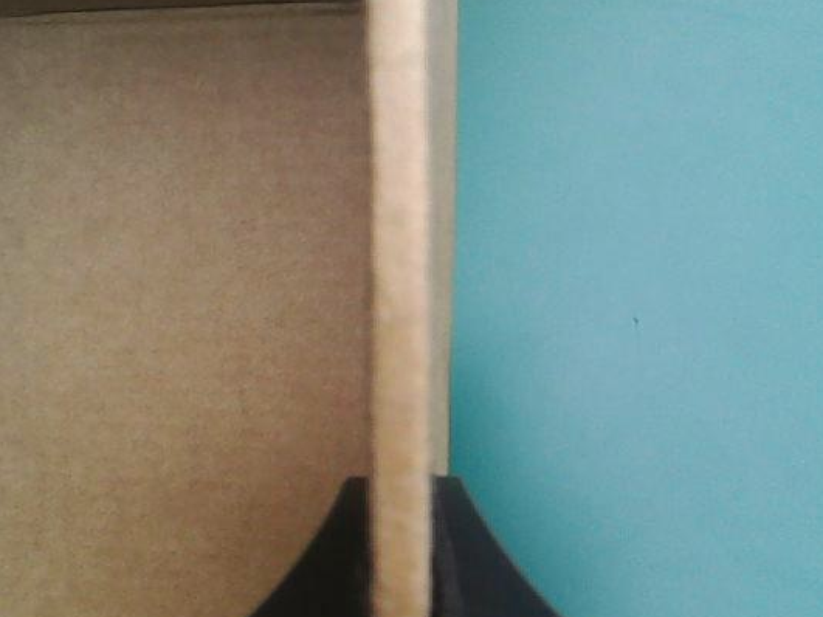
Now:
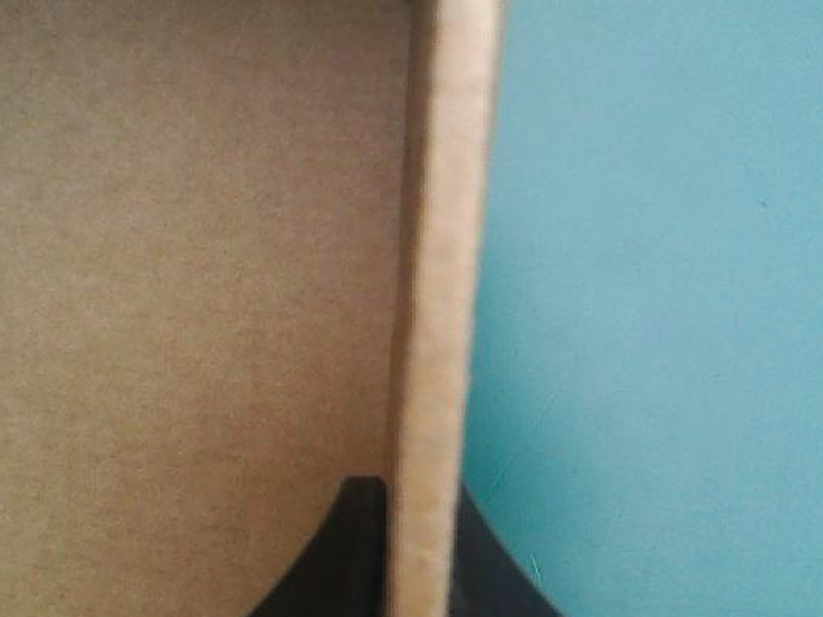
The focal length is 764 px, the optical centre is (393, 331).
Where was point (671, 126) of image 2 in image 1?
[561, 248]
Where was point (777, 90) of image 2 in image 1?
[647, 229]
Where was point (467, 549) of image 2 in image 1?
on the gripper
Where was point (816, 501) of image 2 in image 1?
[645, 567]
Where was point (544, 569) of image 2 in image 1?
hidden
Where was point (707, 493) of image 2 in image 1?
[556, 551]
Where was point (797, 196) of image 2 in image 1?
[654, 314]
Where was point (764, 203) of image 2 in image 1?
[628, 317]
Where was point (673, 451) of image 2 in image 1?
[532, 512]
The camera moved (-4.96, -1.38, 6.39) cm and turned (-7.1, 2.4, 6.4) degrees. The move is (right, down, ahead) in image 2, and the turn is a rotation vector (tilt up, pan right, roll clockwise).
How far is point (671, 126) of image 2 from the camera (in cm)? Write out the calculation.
In image 1: (561, 248)
Lens distortion: small
Without the rotation = (561, 248) rotated by (7.1, -2.4, -6.4) degrees = (515, 135)
Shift in x = 515 - 671 = -156 px
Pixels from centre = 515 - 393 = 122 px
Depth = (focal length * move right - pixels from centre * move ahead) / shift = (764 * (-4.96) - 122 * 6.39) / (-156) = (-3789.44 - 779.58) / (-156) = -4569.02 / (-156) = 29.3 cm
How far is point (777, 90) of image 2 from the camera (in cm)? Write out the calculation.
In image 1: (647, 229)
Lens distortion: small
Without the rotation = (647, 229) rotated by (7.1, -2.4, -6.4) degrees = (600, 106)
Shift in x = 600 - 777 = -177 px
Pixels from centre = 600 - 393 = 207 px
Depth = (focal length * move right - pixels from centre * move ahead) / shift = (764 * (-4.96) - 207 * 6.39) / (-177) = (-3789.44 - 1322.73) / (-177) = -5112.17 / (-177) = 28.9 cm
